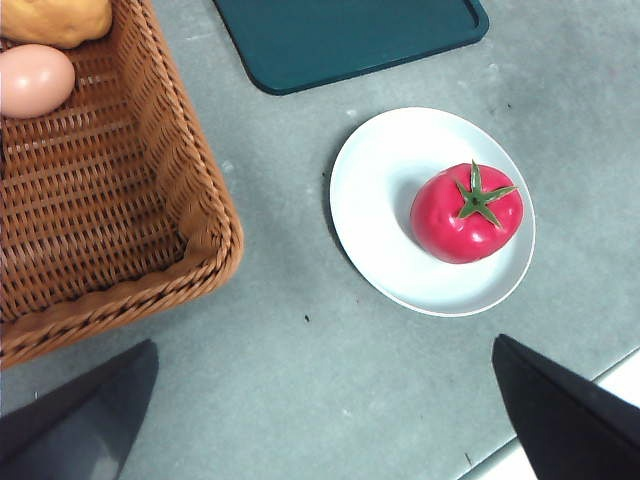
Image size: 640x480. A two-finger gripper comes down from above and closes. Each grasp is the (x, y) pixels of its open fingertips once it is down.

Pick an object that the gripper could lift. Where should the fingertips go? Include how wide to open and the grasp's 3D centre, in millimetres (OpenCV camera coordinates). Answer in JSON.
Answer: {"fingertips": [[431, 166], [499, 260]], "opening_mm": 90, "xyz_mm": [108, -22, 356]}

